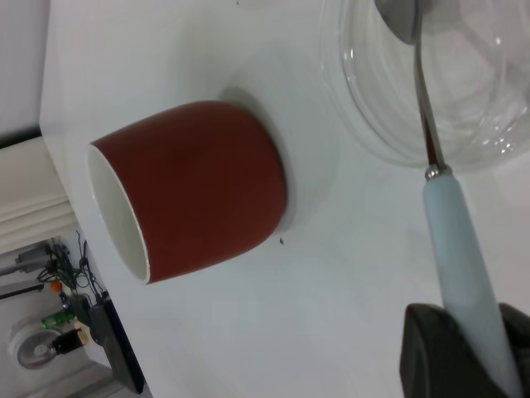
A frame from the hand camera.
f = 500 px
**Question:** Does a 8 in opening suffice to grasp the red cup across its width? Return JSON.
**Answer:** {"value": true}

**Question:** Please report the distance between the lens and the spoon. Use inches. Return JSON.
**Answer:** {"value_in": 4.3}

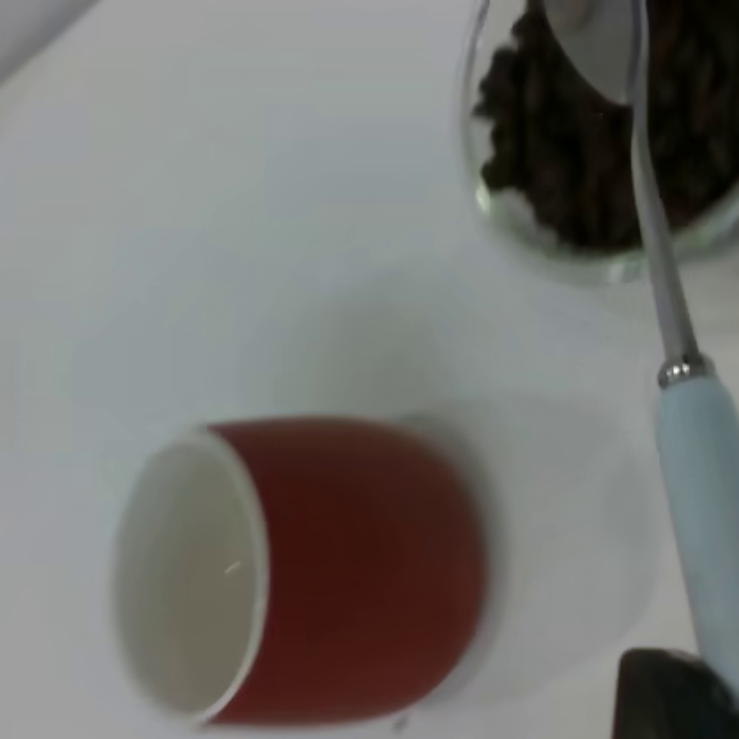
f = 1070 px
**Question:** Please report the distance between the lens and the red cup. Use inches. Return JSON.
**Answer:** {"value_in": 10.8}

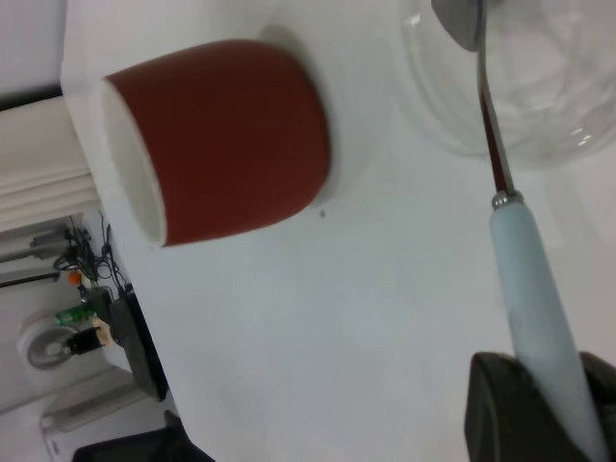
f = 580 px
**Question:** Please report the distance between the lens and the red cup. Use inches. Return JSON.
**Answer:** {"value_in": 9.8}

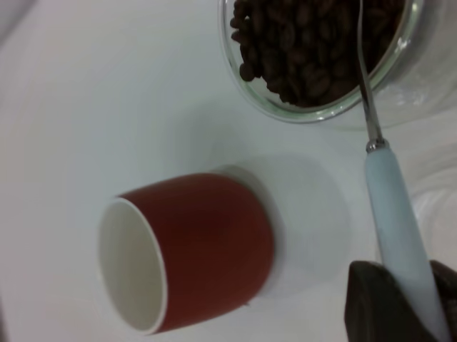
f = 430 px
**Question:** Please report the distance between the lens and the red cup. Use inches. Return JSON.
**Answer:** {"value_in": 9.1}

